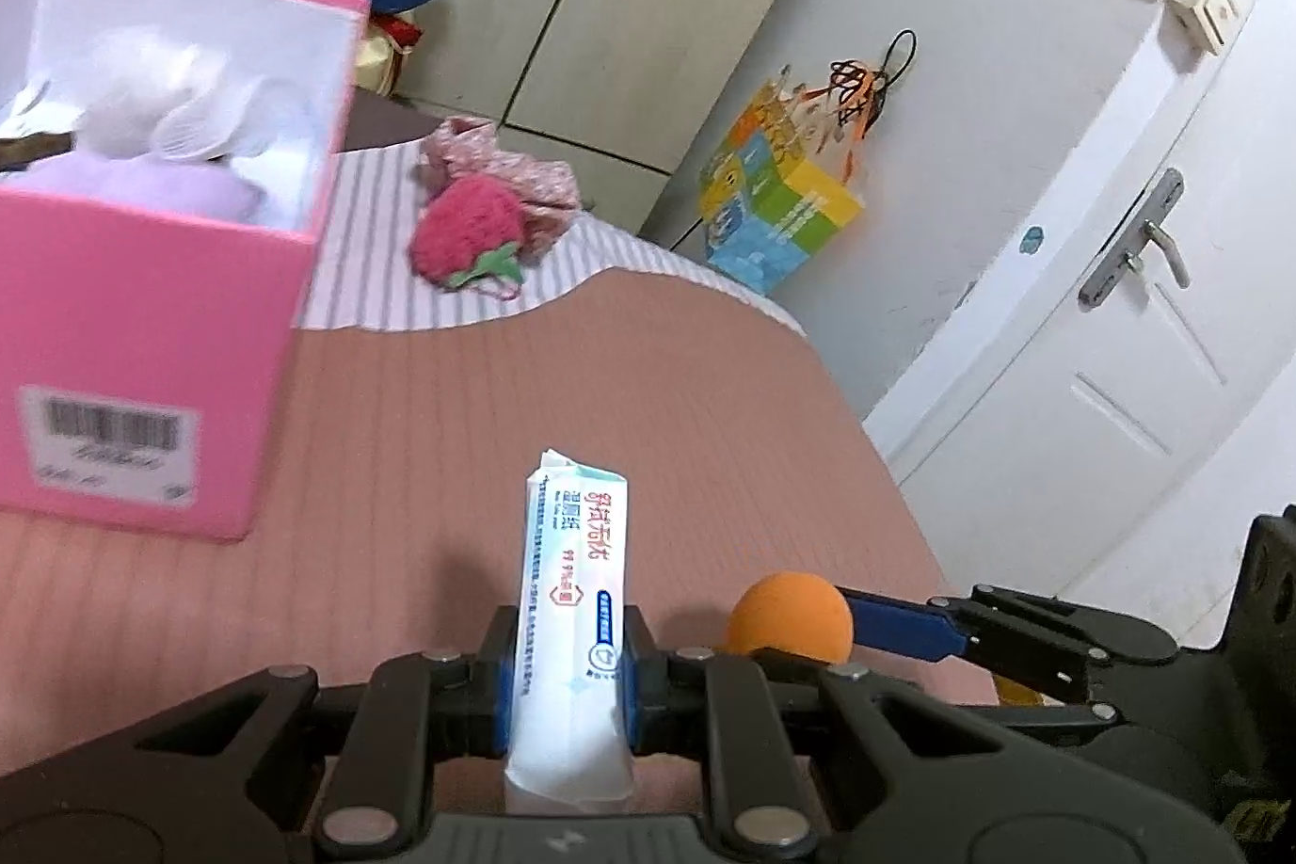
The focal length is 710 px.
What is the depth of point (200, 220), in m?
0.121
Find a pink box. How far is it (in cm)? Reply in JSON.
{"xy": [59, 355], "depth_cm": 13.2}
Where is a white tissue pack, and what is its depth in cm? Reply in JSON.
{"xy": [566, 759], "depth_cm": 10.9}
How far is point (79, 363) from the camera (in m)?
0.135
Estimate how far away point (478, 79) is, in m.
0.972
